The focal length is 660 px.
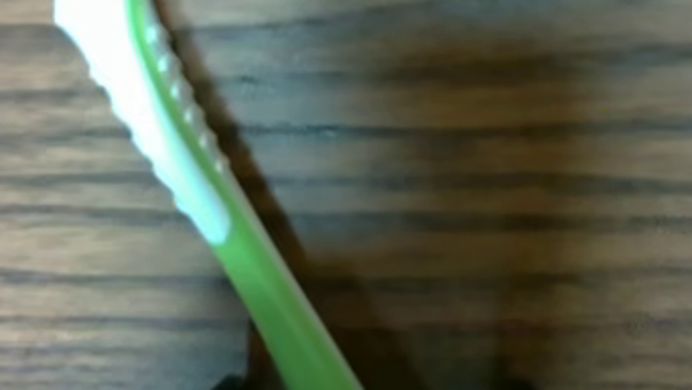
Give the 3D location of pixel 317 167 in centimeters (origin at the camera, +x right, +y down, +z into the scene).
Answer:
(-0.4, -0.4, 9.3)

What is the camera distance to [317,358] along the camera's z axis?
0.10 m

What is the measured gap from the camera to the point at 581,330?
0.309ft

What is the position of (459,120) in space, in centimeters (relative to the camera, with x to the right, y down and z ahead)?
(1.5, -1.0, 8.9)

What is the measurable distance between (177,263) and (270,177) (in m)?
0.02

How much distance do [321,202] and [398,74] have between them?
21mm

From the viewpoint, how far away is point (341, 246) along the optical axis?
0.311 feet

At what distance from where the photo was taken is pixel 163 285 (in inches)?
3.92

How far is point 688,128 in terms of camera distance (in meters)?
0.09

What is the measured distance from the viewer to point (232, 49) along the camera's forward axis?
90 mm

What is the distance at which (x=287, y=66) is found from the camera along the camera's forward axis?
3.53 inches

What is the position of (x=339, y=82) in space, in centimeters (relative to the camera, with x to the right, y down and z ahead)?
(-0.1, -1.5, 8.9)

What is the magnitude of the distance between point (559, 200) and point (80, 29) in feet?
0.23

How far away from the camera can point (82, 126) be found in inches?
3.74

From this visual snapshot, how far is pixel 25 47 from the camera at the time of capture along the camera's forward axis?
3.65 inches

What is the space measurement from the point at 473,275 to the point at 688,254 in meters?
0.03

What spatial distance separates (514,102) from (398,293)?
3.2 centimetres
